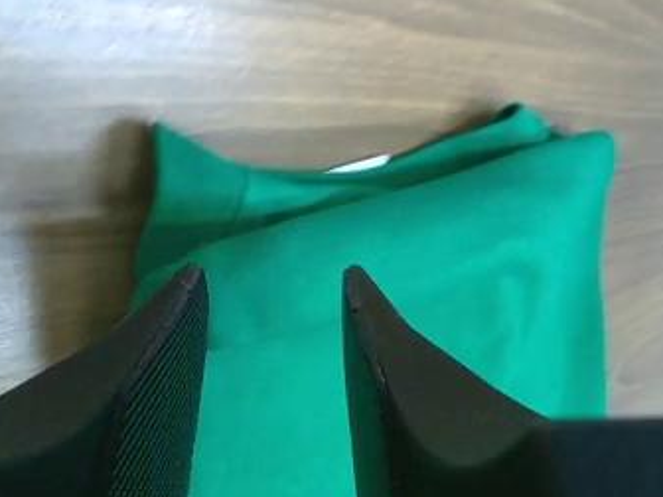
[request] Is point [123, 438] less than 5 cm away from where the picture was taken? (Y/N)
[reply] N
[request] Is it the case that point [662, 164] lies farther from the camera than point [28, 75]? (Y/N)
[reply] Y
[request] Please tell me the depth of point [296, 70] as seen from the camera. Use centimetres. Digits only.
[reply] 22.4
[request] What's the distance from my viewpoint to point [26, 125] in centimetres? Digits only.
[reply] 17.1
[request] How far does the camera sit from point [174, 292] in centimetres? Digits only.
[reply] 12.6
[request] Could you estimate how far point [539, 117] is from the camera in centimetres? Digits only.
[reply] 32.9
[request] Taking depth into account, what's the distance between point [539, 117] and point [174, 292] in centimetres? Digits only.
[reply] 24.2
